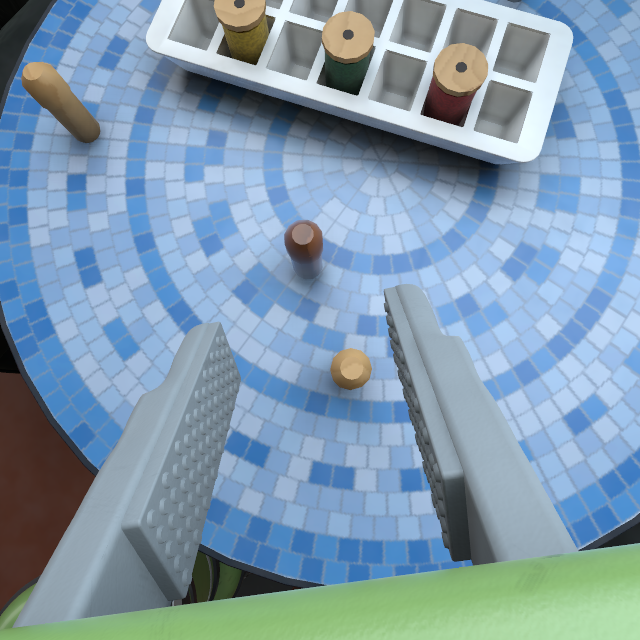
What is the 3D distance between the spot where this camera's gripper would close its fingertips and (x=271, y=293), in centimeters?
16.0

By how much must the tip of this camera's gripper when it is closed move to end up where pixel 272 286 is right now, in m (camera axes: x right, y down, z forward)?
(-0.028, -0.023, 0.157)

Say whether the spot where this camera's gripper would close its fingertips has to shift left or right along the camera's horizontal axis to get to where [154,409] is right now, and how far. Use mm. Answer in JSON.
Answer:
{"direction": "left", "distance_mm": 33}

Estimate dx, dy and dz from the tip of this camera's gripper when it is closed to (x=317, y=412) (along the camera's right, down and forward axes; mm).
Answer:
(2, 59, 143)

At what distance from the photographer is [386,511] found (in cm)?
27.8

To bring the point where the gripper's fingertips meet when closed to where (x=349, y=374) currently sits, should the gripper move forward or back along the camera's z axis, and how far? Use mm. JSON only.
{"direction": "forward", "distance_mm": 85}

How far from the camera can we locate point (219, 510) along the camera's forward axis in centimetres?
28.0

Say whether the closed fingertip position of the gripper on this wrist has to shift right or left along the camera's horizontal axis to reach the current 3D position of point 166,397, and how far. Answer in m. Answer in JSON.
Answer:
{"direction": "left", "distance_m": 0.031}

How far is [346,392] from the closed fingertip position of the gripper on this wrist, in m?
0.153

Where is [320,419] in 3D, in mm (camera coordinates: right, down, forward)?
(0, 64, 288)

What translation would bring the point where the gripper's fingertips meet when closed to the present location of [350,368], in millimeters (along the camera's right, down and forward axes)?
(19, 25, 86)

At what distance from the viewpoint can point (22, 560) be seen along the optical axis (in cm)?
95.2

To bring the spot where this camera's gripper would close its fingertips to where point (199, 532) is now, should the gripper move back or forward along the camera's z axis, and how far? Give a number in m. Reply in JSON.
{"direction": "back", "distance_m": 0.054}

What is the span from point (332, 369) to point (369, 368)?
19 mm

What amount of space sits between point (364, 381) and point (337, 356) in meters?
0.019

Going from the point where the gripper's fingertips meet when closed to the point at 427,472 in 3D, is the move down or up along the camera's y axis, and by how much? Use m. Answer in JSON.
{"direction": "down", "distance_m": 0.030}

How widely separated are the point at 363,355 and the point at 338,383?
0.020 meters

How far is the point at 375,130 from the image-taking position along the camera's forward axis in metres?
0.321

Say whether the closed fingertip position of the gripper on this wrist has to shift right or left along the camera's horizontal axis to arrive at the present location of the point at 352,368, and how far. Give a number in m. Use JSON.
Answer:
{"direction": "right", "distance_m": 0.020}

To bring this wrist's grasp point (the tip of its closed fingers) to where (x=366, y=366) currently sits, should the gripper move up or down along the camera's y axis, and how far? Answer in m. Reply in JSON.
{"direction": "down", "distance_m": 0.024}
